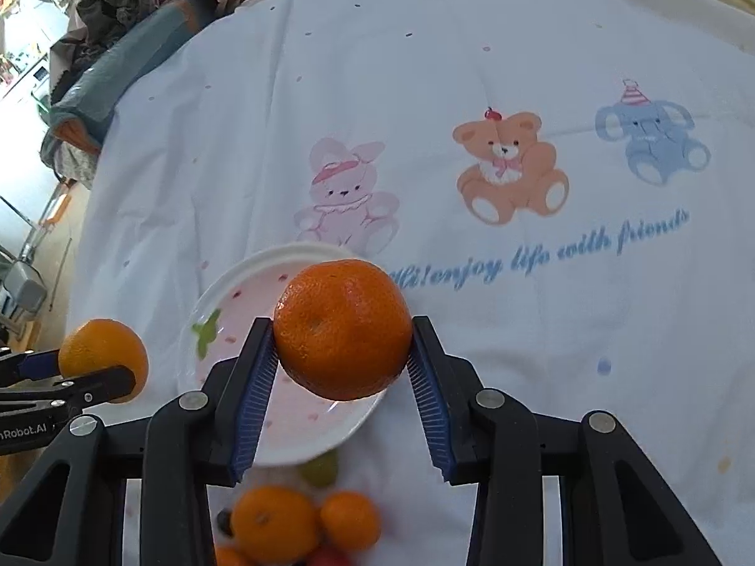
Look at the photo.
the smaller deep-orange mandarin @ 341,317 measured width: 39 millimetres
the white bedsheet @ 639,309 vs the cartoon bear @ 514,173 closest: The white bedsheet
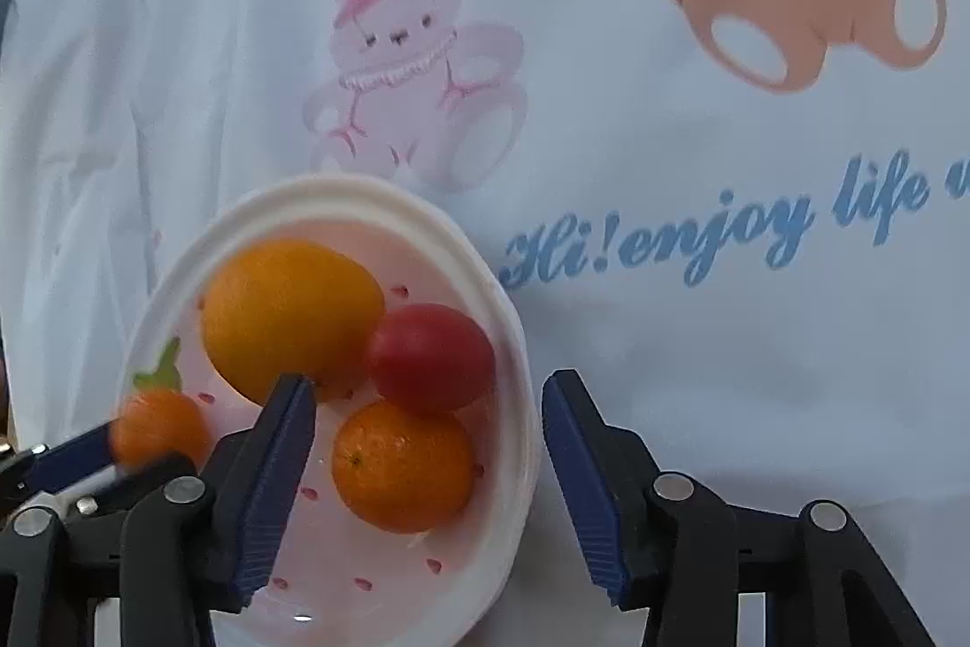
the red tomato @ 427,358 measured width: 34 millimetres
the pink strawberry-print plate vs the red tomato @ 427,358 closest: The red tomato
